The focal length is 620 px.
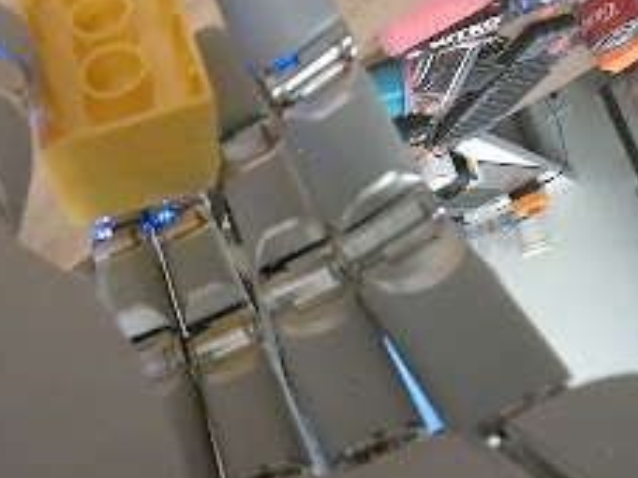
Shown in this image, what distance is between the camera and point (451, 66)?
0.927m

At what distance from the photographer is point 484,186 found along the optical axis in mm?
1853

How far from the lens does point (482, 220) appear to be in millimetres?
2180

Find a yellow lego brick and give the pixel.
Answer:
(119, 54)

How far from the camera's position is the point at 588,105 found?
216.0 cm

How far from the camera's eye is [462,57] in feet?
3.009

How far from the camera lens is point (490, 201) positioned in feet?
6.564
